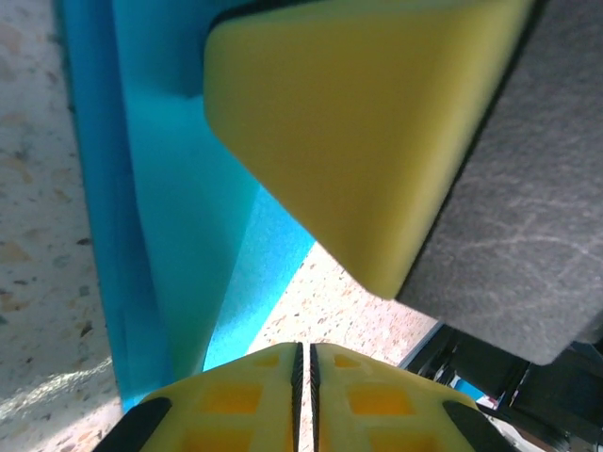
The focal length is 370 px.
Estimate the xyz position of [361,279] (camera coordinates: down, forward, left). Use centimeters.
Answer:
(0.7, 4.7, -0.8)

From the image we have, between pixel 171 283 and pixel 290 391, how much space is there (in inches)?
1.41

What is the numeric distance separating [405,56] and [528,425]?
15.58 inches

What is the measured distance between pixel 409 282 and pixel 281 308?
83 mm

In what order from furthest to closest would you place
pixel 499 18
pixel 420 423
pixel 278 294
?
pixel 278 294, pixel 420 423, pixel 499 18

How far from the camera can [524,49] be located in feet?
0.097

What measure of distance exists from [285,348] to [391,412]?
0.087 ft

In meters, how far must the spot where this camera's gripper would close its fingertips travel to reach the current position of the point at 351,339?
0.101

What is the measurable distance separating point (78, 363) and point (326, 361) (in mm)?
50

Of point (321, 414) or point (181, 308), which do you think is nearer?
point (321, 414)

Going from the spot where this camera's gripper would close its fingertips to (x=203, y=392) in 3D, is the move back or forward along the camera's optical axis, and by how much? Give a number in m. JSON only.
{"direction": "back", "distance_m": 0.028}

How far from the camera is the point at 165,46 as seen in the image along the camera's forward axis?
57mm

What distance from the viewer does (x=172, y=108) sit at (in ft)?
0.207

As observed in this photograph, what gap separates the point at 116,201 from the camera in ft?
0.212

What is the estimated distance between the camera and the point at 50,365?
6.9 centimetres

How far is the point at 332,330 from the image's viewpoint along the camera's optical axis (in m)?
0.164

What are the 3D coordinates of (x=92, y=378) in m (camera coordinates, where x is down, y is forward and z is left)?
(0.033, 0.078, 0.045)

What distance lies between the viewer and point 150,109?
0.061 meters

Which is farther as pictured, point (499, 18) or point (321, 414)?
point (321, 414)

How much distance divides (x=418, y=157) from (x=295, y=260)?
82 millimetres

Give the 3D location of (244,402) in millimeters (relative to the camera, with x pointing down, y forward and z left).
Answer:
(33, 68, 11)

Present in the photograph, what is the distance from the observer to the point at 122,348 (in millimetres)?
80

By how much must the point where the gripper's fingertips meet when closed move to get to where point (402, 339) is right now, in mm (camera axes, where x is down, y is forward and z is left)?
(50, 177, -74)

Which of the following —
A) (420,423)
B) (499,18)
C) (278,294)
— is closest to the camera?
(499,18)

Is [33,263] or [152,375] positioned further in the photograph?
[152,375]

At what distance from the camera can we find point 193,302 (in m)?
0.090

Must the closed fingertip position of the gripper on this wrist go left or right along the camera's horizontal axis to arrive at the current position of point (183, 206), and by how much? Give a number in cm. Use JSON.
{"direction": "left", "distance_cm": 2.5}
